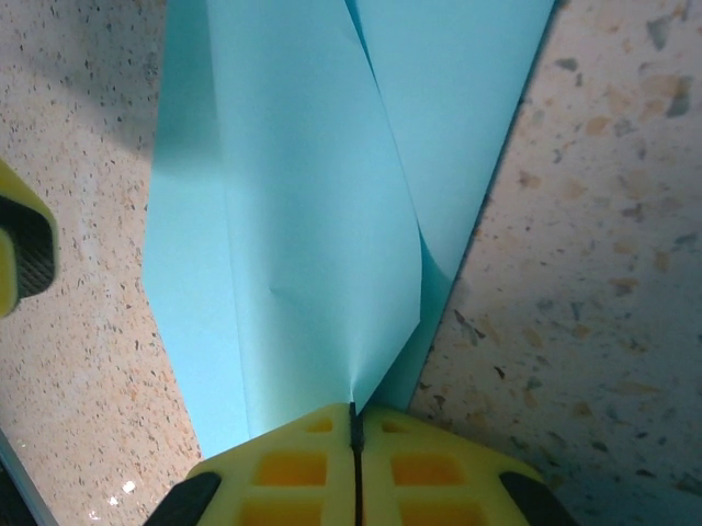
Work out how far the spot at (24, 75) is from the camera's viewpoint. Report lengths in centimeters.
17.4

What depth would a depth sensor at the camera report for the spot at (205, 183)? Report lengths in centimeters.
11.3

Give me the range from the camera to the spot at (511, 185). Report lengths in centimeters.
6.7

